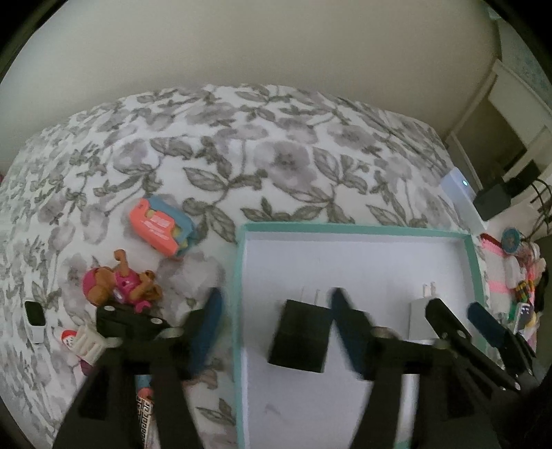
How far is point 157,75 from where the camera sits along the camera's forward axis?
0.947 ft

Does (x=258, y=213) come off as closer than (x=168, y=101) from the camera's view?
Yes

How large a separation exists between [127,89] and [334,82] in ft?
1.470

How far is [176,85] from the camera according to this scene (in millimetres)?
310

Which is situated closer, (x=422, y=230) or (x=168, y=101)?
(x=422, y=230)

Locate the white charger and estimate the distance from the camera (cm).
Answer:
(419, 311), 16.1 cm

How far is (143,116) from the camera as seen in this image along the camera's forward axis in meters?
0.263

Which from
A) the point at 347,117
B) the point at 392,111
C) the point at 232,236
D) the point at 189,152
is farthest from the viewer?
the point at 392,111

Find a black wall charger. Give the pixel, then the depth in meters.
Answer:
(300,336), 0.139 meters

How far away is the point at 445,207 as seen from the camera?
0.795ft

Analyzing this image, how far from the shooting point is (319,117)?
28.1 centimetres

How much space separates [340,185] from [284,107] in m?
0.161

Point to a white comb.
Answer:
(86, 342)

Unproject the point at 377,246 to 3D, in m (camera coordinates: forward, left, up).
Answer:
(0.202, -0.106, -0.009)

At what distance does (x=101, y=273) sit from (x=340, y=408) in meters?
0.246

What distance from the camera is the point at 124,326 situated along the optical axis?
0.424 ft

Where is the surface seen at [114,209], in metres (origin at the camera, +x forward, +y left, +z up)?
(0.195, 0.188, 0.033)

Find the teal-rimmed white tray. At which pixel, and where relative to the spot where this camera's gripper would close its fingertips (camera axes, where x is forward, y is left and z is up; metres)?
(345, 228), offset (0.050, -0.062, 0.043)

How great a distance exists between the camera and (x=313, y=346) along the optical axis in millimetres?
137

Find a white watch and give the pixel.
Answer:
(34,316)

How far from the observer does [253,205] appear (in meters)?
0.211

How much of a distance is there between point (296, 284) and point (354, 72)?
40.3 cm
